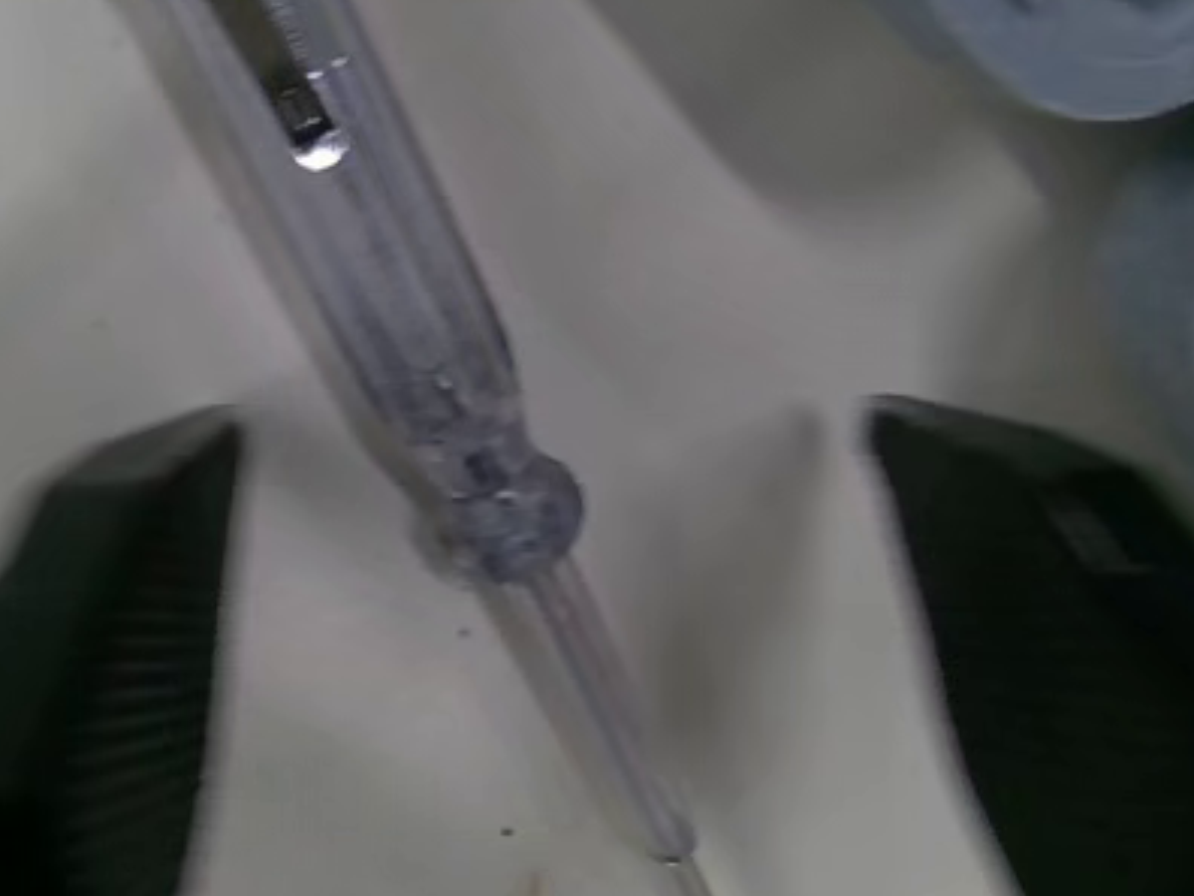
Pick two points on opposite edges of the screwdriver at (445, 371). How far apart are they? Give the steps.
Actual size ≈ 1.5 cm
Opposite edges: (351, 415), (507, 343)
Size in pixels = sqrt((507 - 351)^2 + (415 - 343)^2) = 172 px
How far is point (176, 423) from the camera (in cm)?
9.9
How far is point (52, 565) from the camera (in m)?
0.078
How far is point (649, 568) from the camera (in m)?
0.110
